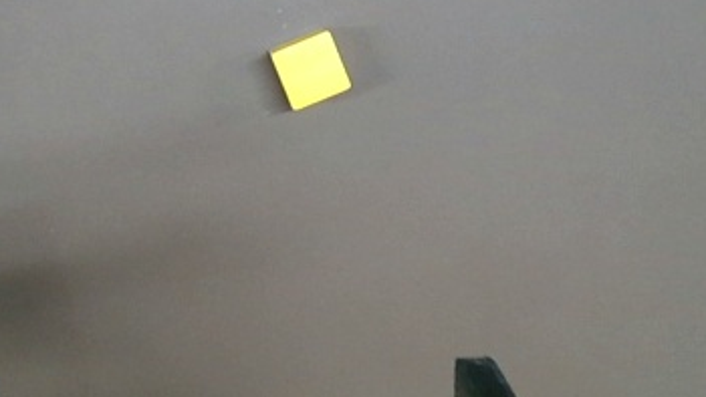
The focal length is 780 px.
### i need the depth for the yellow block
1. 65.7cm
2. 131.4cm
1.

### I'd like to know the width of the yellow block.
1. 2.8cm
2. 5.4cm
2.

